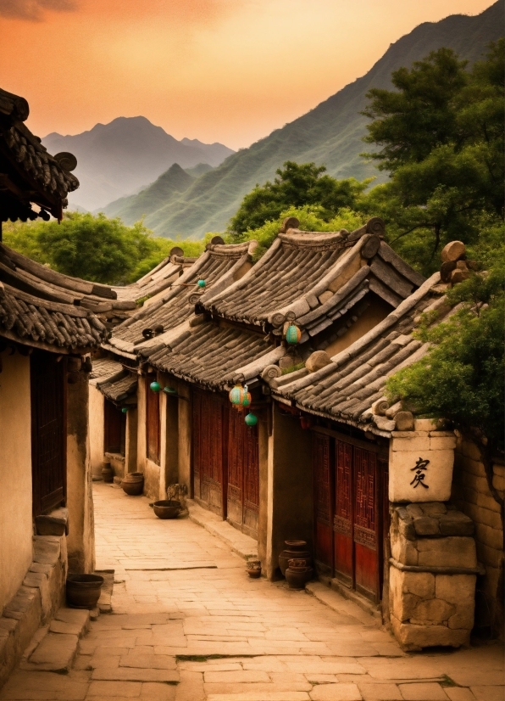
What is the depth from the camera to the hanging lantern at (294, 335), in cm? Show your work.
Opposite edges: (293, 323), (293, 344)
True size parallel to the image plane ≈ 33.9 cm
Apparent size = 344 - 323 = 21 px
Focal length ≈ 920 px
Depth = focal length * true size / apparent size = 920 * 33.9 / 21 = 1485.1 cm
